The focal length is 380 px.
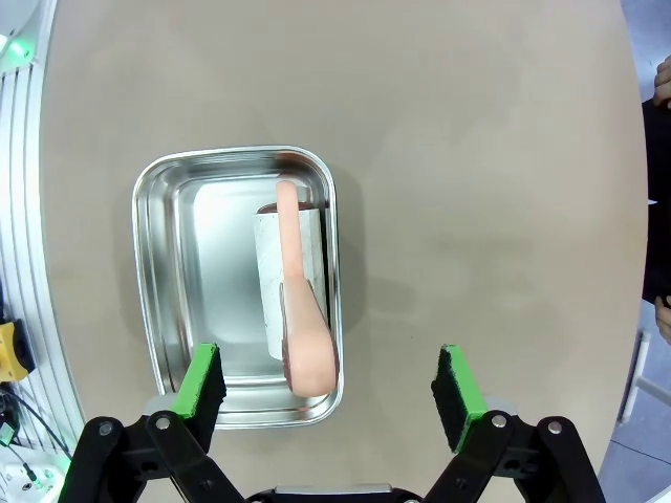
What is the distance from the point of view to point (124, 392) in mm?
285

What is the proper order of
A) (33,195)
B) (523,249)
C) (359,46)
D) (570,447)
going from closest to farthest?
(570,447) < (359,46) < (523,249) < (33,195)

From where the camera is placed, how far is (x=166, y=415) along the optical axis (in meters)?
0.091

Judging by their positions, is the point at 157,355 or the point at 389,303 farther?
the point at 389,303

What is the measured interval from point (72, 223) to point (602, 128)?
1.608ft

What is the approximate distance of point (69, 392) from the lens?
16.97 inches

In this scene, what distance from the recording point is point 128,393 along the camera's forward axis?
0.286 m

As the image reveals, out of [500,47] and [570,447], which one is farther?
[500,47]

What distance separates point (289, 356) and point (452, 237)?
0.209m

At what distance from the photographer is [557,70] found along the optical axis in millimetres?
279

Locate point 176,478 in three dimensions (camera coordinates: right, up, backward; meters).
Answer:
(-0.037, -0.050, -0.071)

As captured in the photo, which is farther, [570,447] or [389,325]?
[389,325]

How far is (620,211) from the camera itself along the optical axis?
0.307 m

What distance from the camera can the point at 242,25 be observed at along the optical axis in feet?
0.823

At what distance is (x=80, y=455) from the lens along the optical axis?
0.233ft

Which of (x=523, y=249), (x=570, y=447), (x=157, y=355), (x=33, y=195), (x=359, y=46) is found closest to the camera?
(x=570, y=447)

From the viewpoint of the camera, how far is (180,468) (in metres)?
0.073

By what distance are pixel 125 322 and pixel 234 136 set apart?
0.174 meters

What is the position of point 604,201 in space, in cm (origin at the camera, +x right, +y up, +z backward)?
(26.2, 5.7, -30.4)

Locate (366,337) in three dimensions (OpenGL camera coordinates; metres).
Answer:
(0.024, -0.063, -0.299)

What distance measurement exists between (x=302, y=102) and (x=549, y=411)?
38.0 cm

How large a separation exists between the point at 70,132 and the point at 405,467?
427 mm

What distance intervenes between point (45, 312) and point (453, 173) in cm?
52.9
